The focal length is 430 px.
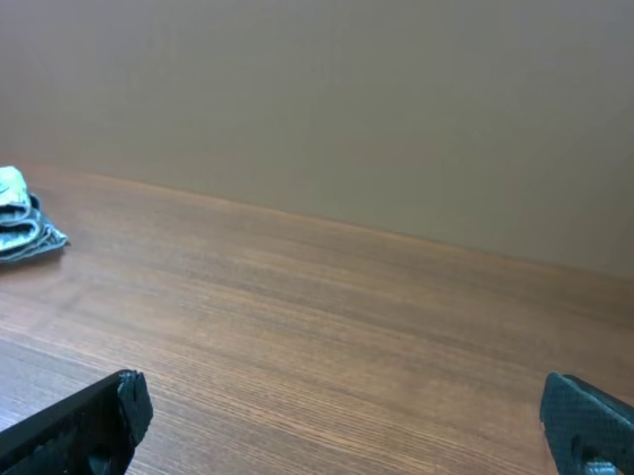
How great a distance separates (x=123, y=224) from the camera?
601 mm

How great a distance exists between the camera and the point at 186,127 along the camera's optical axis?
68.0 centimetres

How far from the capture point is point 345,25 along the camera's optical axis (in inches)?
21.14

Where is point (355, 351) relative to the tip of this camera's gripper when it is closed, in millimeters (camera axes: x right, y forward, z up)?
(30, 295, -70)

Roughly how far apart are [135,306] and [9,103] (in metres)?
0.59

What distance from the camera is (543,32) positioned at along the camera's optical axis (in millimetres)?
463

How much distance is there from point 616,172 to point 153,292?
55.2 centimetres

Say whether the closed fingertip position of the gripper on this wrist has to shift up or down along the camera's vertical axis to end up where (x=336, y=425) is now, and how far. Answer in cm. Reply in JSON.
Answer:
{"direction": "down", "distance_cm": 10.4}

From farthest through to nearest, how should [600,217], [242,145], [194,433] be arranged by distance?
[242,145] → [600,217] → [194,433]

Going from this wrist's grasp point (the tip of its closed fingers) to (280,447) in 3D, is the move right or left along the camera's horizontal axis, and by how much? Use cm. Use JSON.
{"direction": "left", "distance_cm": 3.1}

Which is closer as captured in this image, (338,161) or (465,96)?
(465,96)

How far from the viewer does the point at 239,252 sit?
1.803ft

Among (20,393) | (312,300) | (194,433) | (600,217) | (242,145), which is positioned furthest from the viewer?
(242,145)

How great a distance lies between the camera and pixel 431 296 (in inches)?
18.92

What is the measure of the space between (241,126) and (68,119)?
1.090 feet

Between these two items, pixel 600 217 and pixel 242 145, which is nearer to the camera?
pixel 600 217

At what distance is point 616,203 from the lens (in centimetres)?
50.7

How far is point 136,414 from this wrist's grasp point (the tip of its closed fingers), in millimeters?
45

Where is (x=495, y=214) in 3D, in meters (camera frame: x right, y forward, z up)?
(0.244, 0.566, 0.031)

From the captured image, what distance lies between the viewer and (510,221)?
22.15 inches

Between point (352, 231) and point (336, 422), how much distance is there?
342 millimetres

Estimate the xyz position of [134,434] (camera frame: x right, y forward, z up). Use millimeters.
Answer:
(-39, 94, -42)

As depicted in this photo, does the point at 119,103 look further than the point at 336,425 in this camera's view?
Yes

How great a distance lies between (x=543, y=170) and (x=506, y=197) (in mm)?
56

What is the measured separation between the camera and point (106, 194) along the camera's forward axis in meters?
0.70

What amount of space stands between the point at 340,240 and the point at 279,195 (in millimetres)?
137

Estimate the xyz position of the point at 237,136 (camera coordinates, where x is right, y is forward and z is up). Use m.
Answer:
(-0.119, 0.656, 0.153)
